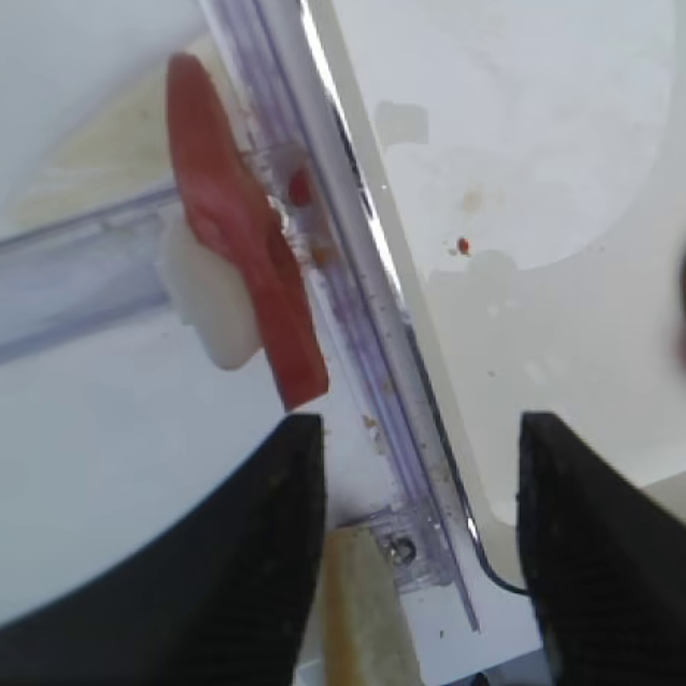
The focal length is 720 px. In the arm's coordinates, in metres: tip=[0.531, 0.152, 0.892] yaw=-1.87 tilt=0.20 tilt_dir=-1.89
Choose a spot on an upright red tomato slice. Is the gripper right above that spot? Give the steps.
Upright red tomato slice: at (283, 306)
Spot straight below the gripper: (347, 255)
Offset right in the image ≈ -0.021 m
Offset up in the image ≈ 0.008 m, ignoring height (the point only appears below the landing spot because of the viewpoint)
Image right, in the arm's axes = (cos(yaw), sin(yaw)) = (cos(-1.87), sin(-1.87)) = (-0.295, -0.956)
Image up, in the arm's axes = (-sin(yaw), cos(yaw)) = (0.956, -0.295)
Move = offset right × image right + offset up × image up = -0.021 × (-0.295, -0.956) + 0.008 × (0.956, -0.295) = (0.014, 0.018) m
Target = tip + move = (0.531, 0.152) + (0.014, 0.018) = (0.545, 0.170) m
Length of the move = √(0.014² + 0.018²) = 0.023 m
Lined up (within 0.02 m)? 0.023 ≥ 0.02, so no
